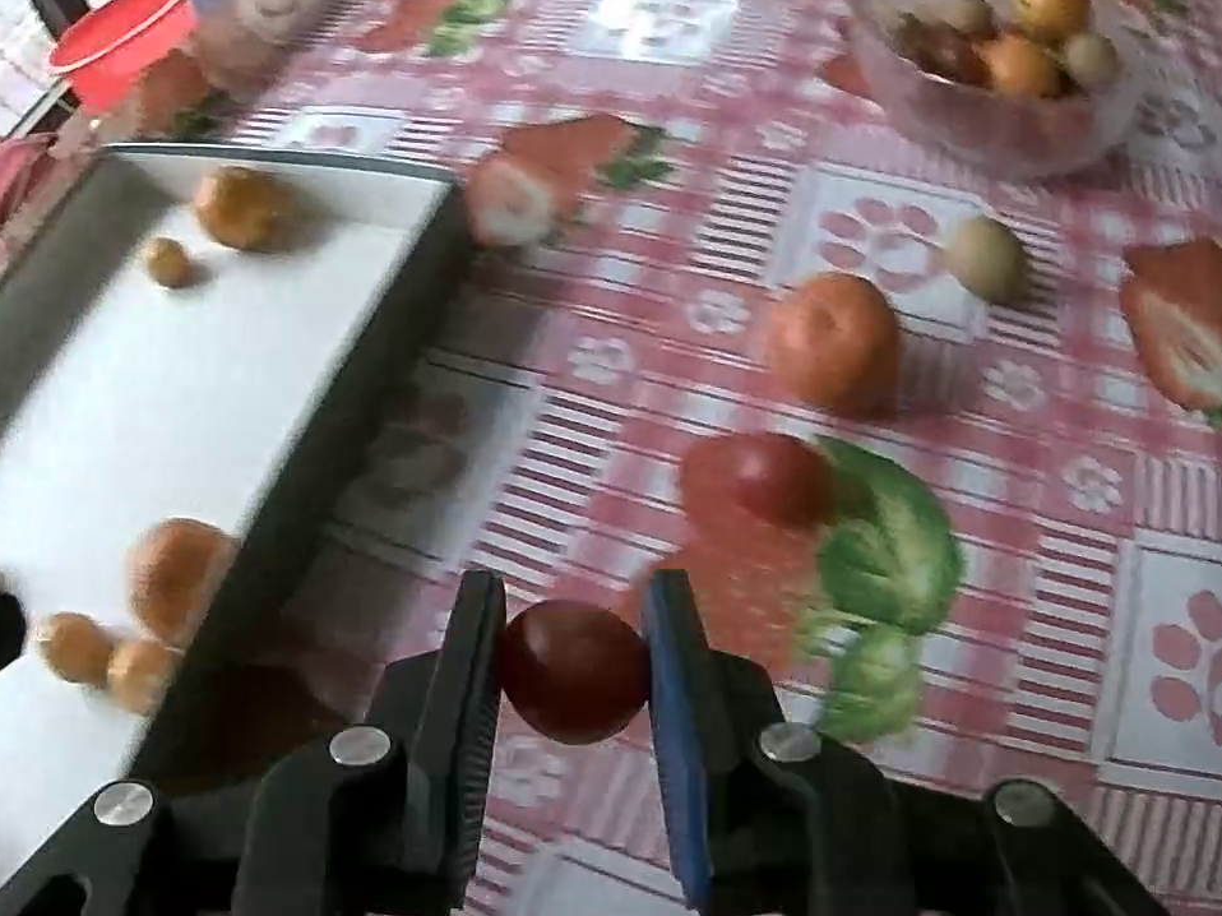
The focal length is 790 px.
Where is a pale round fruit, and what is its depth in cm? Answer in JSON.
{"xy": [981, 257], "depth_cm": 21.8}
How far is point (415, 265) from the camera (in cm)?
24.8
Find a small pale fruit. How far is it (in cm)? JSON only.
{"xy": [166, 262], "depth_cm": 29.3}
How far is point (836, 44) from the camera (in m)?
0.321
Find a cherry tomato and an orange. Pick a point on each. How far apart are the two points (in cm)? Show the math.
Cherry tomato: at (570, 665), depth ≈ 10.7 cm
Orange: at (832, 337), depth ≈ 20.0 cm
Difference across the image ≈ 8.8 cm
Depth difference = 20.0 - 10.7 = 9.3 cm
Straight-line distance = √(difference across the image² + depth difference²) = √(8.8² + 9.3²) = 12.8 cm
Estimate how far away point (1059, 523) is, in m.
0.186
